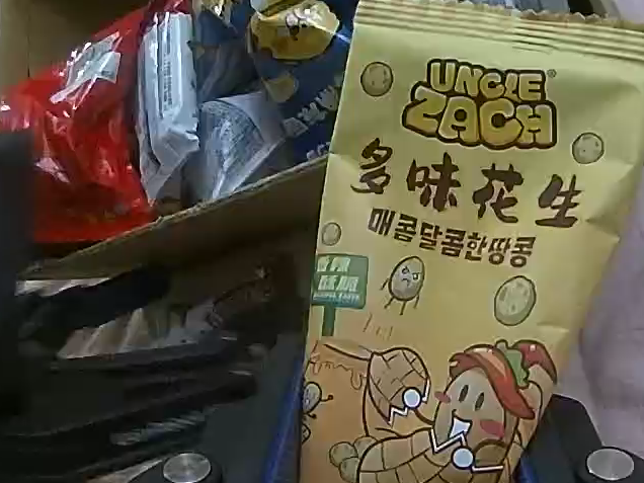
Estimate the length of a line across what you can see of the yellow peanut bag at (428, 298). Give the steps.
Actual size ≈ 4.1 cm
Edges: (315, 270), (577, 335)
Size in the image = √((577 − 315)² + (335 − 270)²) = 270 px
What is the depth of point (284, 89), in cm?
22.5
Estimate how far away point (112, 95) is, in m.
0.245
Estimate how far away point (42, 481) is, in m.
0.142
